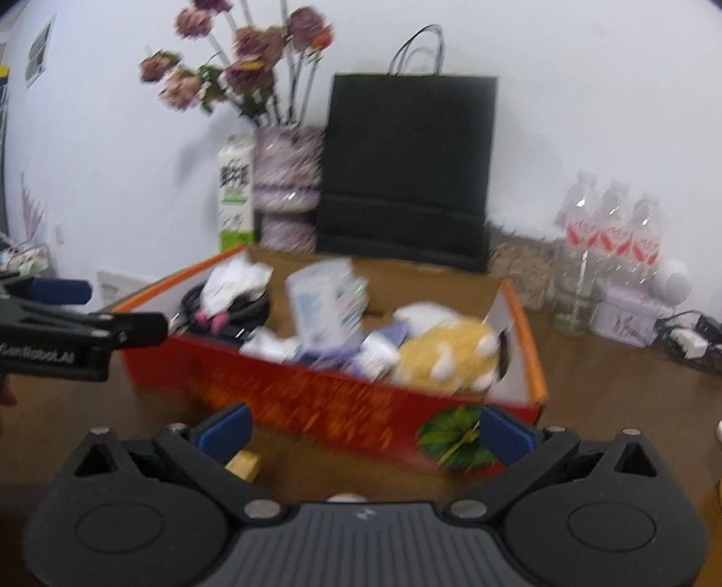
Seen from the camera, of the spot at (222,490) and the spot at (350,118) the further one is the spot at (350,118).
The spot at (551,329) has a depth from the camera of 0.426 metres.
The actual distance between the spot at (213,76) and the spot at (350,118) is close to 0.275 metres.
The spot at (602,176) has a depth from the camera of 0.459 metres.
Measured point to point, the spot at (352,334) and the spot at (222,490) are 0.254 metres apart.
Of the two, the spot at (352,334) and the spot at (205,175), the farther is the spot at (205,175).
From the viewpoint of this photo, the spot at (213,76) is 0.496 metres away.
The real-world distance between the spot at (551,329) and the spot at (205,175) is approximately 0.771 metres.
